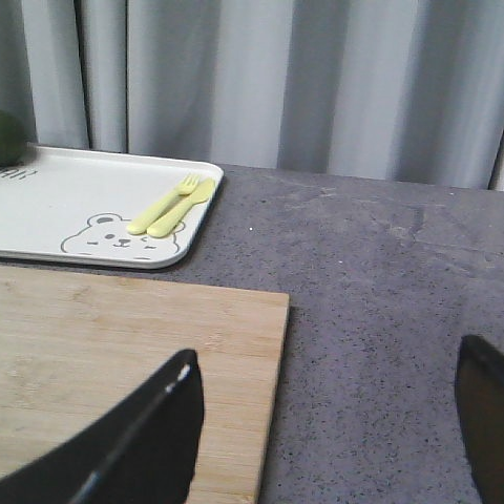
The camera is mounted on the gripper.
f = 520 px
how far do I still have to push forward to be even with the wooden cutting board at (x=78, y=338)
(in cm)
23.8
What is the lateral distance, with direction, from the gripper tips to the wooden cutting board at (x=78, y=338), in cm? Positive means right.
-18.7
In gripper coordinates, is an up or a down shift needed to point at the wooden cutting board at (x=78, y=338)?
down
